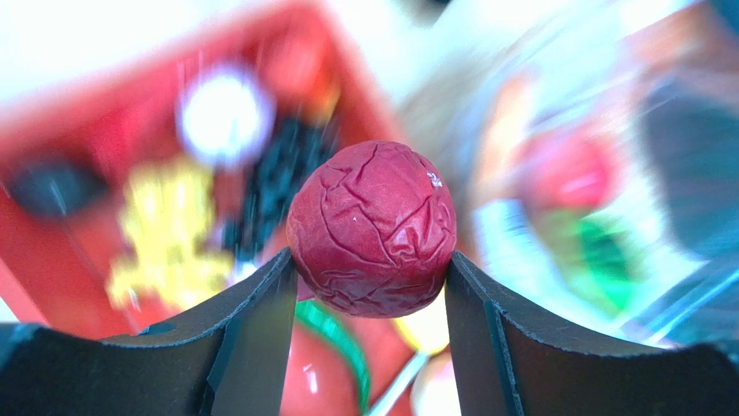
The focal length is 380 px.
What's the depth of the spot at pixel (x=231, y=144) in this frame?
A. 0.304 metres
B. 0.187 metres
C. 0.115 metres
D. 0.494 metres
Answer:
A. 0.304 metres
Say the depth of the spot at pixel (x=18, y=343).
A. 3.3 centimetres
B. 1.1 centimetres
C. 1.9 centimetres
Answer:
A. 3.3 centimetres
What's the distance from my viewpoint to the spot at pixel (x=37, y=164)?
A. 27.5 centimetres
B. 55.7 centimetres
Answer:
A. 27.5 centimetres
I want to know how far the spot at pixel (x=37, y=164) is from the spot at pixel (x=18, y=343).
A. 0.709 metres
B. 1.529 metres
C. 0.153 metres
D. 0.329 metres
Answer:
D. 0.329 metres
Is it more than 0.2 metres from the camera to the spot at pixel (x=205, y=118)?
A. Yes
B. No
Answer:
A. Yes
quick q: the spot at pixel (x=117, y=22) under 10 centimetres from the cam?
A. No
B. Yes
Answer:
A. No
